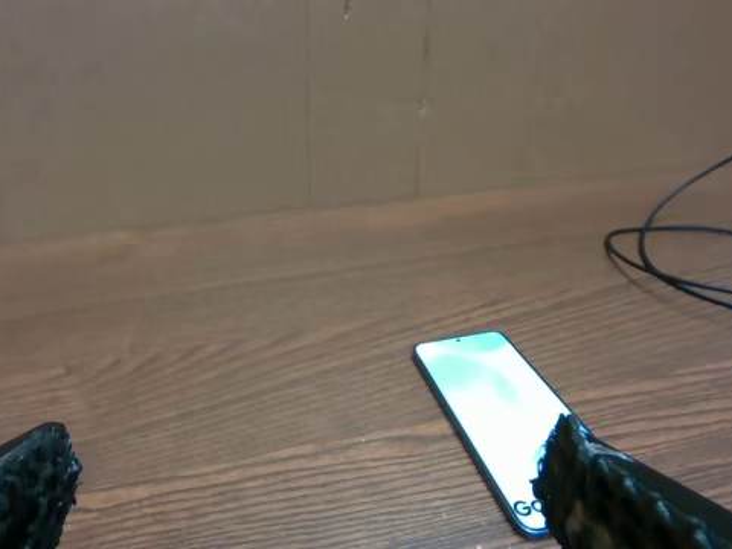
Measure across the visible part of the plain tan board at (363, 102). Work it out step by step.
Actual size ≈ 13.8 cm
Opposite edges: (310, 102), (421, 102)
Size in the image = 421 - 310 = 111 px
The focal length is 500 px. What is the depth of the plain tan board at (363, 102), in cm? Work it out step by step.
Distance from the camera = focal length · actual size / size in the image = 500 · 13.8 / 111 = 62.2 cm
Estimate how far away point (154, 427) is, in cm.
32.0
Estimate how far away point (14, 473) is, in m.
0.077
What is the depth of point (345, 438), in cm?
31.0
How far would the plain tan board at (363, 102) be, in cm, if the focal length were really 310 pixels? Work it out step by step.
Distance from the camera = focal length · actual size / size in the image = 310 · 13.8 / 111 = 38.5 cm
